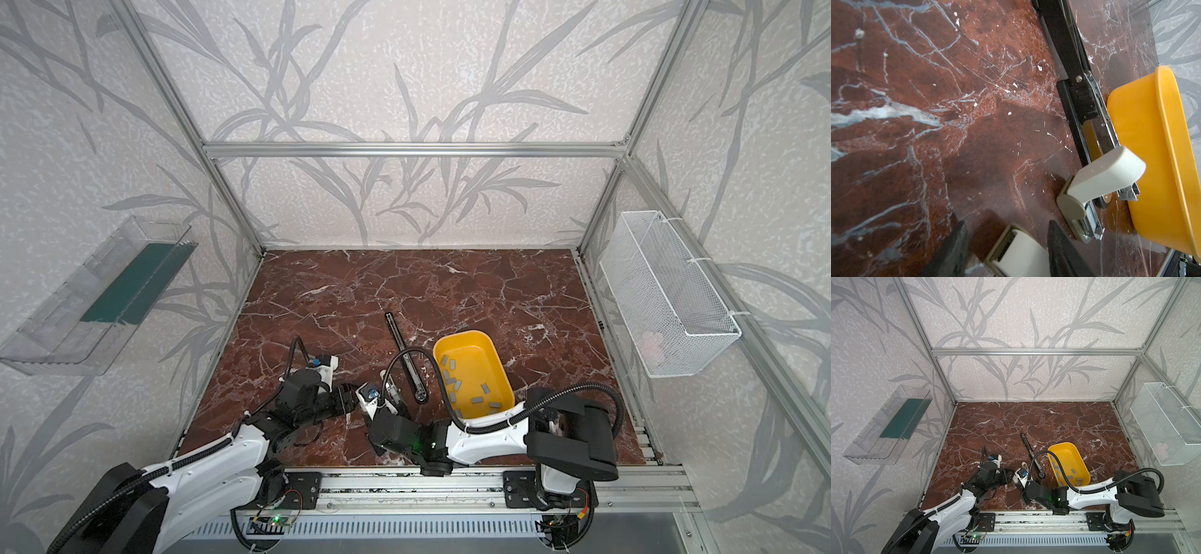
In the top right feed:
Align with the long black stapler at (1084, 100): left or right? My answer: right.
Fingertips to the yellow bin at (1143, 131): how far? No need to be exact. 22 centimetres away.
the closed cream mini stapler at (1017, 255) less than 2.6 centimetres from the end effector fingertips Yes.
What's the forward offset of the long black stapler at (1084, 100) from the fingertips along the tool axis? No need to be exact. 11 centimetres more.
